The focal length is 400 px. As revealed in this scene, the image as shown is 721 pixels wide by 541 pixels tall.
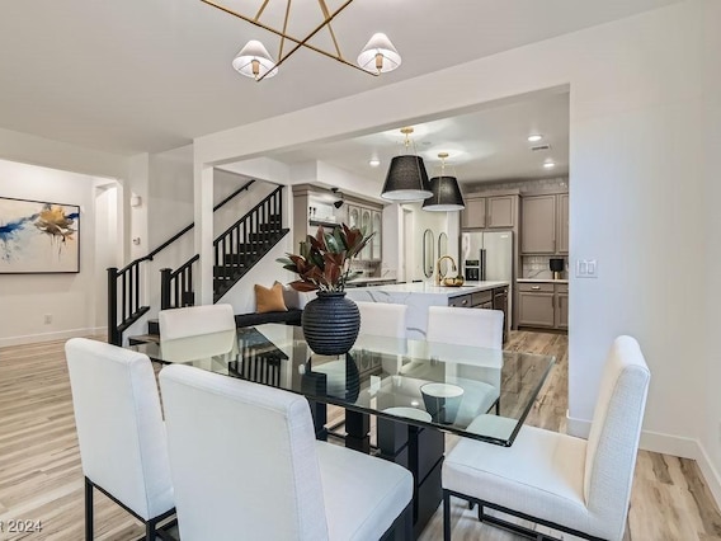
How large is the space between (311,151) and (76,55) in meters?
2.84

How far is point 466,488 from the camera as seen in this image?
4.45ft

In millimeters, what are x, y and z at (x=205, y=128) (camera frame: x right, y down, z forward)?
(-1697, -1550, 4441)

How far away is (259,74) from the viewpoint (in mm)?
2319

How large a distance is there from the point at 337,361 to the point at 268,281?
13.9ft

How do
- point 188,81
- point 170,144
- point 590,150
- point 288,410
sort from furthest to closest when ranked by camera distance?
point 170,144 → point 188,81 → point 590,150 → point 288,410

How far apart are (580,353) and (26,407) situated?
4197 mm

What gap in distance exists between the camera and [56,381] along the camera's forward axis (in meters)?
4.04

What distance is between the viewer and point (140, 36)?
8.71ft

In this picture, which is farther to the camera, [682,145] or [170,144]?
[170,144]

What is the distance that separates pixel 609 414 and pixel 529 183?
22.5 feet

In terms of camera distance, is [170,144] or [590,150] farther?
[170,144]

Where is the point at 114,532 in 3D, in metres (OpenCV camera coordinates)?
(-1.05, 1.12, 1.75)

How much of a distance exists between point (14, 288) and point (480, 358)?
6.86m

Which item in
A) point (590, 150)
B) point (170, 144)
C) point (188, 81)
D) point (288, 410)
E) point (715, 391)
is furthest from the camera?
point (170, 144)

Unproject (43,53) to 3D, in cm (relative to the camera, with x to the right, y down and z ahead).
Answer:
(-223, -153, 291)

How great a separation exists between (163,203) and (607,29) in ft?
17.6

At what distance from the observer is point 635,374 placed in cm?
108

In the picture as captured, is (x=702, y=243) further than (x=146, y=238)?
No

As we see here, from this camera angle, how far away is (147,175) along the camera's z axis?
551 centimetres

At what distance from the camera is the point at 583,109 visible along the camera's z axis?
2.49 meters

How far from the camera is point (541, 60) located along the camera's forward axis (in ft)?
8.57

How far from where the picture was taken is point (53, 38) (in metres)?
2.71
